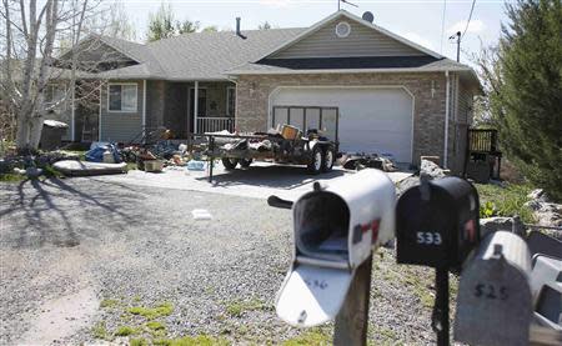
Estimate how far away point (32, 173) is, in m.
12.195
